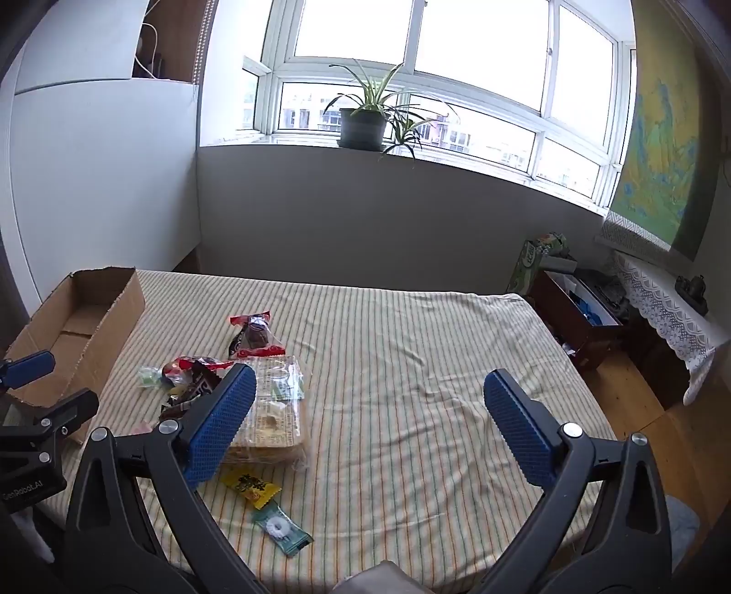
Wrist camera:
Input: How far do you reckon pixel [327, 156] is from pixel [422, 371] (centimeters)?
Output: 63.2 cm
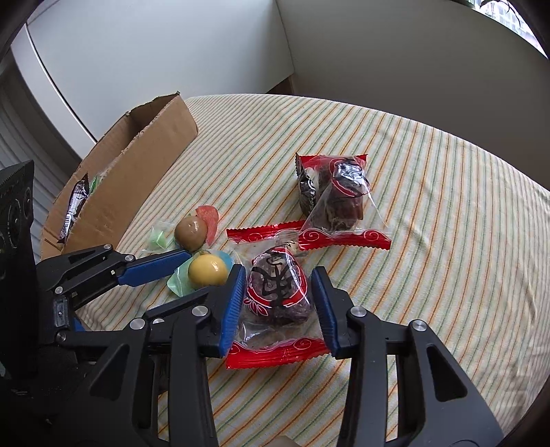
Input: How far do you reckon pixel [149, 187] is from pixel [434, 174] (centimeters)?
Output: 28.3 cm
